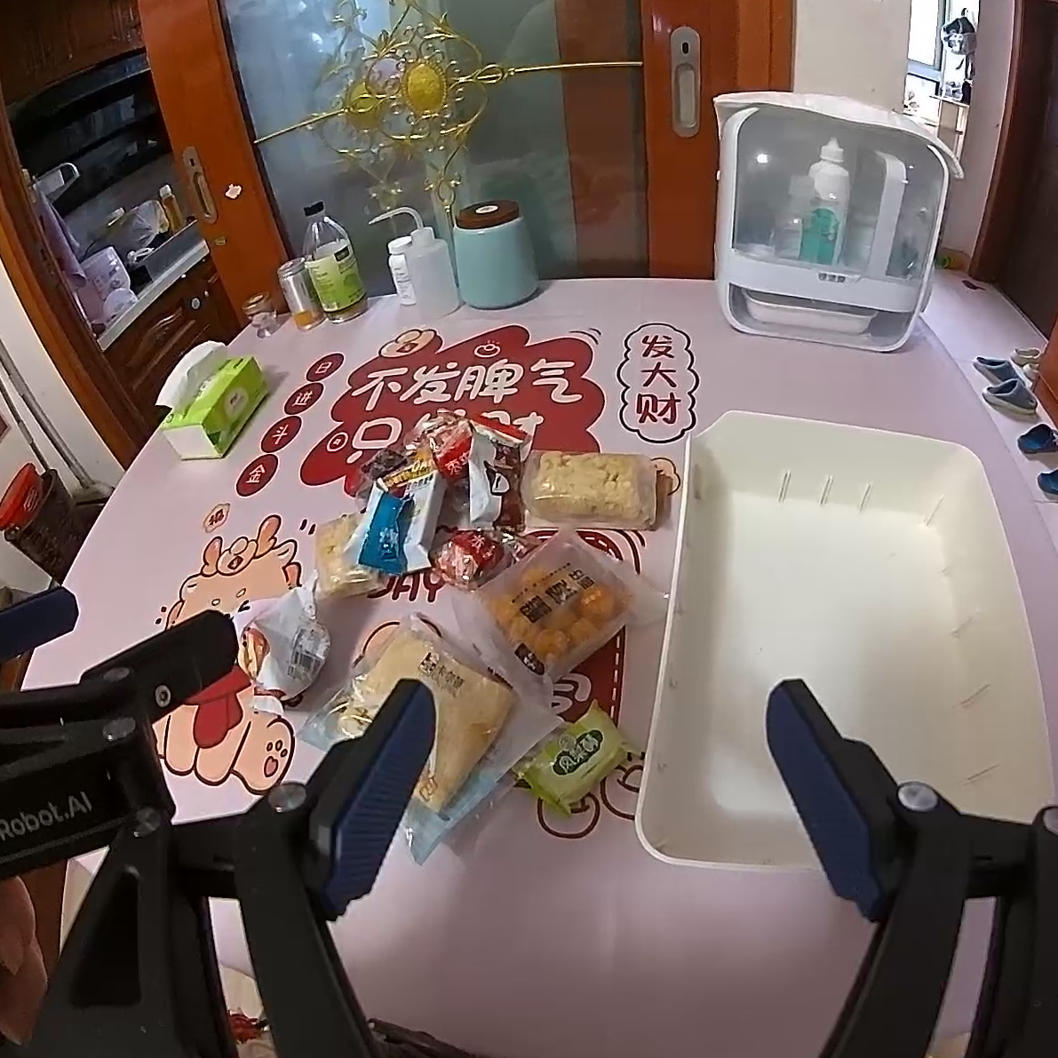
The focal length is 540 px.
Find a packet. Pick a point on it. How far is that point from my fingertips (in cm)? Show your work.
Where the fingertips would meet: at (604, 690), depth ≈ 12.9 cm
Packet: at (591, 489), depth ≈ 41.8 cm
Ahead = object depth - fingertip depth = 41.8 - 12.9 = 28.9 cm
Right of the fingertips ≈ -0.8 cm
Down from the fingertips ≈ -7.6 cm
Distance = √(ahead² + right² + down²) = √(28.9² + (-0.8)² + (-7.6)²) = 29.9 cm
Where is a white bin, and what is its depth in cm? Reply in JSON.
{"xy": [847, 560], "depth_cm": 41.2}
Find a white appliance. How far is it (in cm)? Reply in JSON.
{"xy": [867, 297], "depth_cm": 51.9}
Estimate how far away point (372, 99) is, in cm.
53.0
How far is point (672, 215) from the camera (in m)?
0.666
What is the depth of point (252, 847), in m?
0.064
